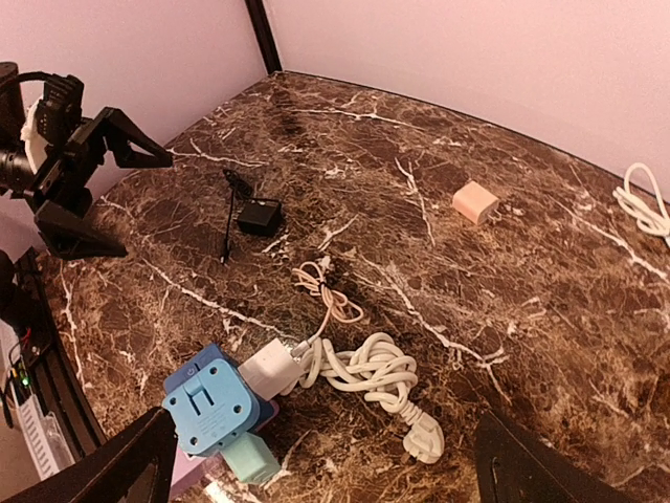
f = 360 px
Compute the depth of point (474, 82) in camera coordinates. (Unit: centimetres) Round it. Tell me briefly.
Measured from the camera, point (474, 82) is 53 cm away.
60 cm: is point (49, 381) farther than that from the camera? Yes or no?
no
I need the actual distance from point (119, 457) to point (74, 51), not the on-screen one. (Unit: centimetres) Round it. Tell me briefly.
Going straight from point (119, 457) to point (74, 51) covers 73 cm.
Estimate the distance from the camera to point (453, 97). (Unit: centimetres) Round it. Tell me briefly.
The photo places point (453, 97) at a depth of 59 cm.
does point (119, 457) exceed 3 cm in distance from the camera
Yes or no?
yes
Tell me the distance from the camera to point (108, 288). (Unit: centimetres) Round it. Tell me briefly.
The camera is separated from point (108, 288) by 46 cm.
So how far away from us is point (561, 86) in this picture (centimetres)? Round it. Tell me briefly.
From the lens, point (561, 86) is about 42 cm away.
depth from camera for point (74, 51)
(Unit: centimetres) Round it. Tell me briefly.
The distance from the camera to point (74, 51) is 49 cm.
